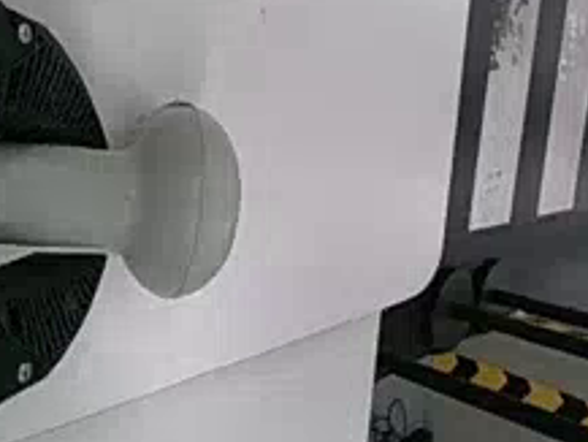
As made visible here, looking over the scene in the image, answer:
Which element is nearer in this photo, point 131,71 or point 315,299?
point 131,71

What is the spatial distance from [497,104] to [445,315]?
0.843 metres

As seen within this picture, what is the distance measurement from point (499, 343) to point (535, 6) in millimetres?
1374

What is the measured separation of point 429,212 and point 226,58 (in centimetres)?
23.0

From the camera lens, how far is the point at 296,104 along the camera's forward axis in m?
0.316

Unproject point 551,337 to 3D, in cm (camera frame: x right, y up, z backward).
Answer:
(86.1, -39.0, -199.4)

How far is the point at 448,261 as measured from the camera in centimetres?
220.3

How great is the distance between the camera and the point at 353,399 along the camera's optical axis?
1.629ft

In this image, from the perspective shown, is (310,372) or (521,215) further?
(521,215)

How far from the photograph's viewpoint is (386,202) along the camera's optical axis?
1.306 ft

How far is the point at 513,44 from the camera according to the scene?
2301 millimetres

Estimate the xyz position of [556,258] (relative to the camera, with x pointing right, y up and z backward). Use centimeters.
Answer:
(141.8, -20.3, -320.3)

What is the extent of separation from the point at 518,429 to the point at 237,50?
2.090m

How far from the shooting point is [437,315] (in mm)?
2144

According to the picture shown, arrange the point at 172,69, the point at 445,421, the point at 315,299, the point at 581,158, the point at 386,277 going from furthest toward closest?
the point at 581,158 > the point at 445,421 > the point at 386,277 > the point at 315,299 > the point at 172,69

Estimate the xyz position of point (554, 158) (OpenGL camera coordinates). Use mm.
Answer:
(1267, 306, -2873)

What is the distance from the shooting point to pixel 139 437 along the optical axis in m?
0.326

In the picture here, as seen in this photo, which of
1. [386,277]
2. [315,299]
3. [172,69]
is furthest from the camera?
[386,277]

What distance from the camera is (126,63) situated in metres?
0.236

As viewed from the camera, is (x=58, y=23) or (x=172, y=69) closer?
(x=58, y=23)

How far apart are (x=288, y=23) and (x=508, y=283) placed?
2618 millimetres

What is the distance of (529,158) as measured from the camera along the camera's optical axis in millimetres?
2630
